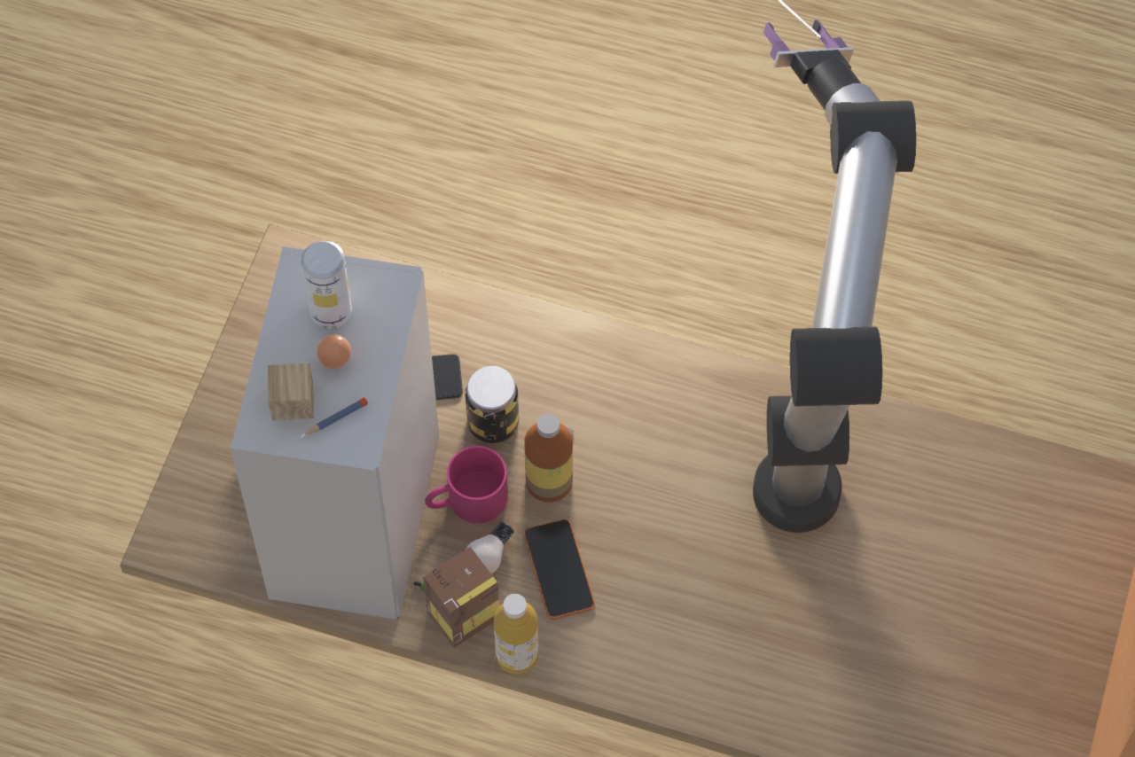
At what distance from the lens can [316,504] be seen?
3.319 metres

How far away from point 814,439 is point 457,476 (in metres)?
0.558

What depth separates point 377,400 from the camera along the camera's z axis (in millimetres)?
3245

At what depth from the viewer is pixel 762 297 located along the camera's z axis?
15.577 feet

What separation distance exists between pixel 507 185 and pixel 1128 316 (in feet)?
3.785

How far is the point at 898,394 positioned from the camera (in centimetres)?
465.4

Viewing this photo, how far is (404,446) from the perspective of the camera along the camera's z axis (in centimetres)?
340.5

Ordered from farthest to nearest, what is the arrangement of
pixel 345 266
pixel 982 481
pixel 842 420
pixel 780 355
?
1. pixel 780 355
2. pixel 982 481
3. pixel 842 420
4. pixel 345 266

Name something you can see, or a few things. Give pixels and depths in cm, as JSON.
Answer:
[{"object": "can", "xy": [326, 284], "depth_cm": 319.2}, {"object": "phone", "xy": [559, 569], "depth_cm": 363.8}]

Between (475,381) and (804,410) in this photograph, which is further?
(475,381)

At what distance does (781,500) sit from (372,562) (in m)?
0.595

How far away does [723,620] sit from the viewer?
3610 mm

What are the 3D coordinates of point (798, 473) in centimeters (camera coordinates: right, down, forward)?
(31.3, 12.9, 356.5)

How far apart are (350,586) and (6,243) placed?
1.555m

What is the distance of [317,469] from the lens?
3225mm

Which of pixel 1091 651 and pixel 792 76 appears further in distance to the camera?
pixel 792 76

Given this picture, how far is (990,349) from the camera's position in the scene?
469.7 cm

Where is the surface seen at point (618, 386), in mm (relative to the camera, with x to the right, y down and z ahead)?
(73, 11, 3782)
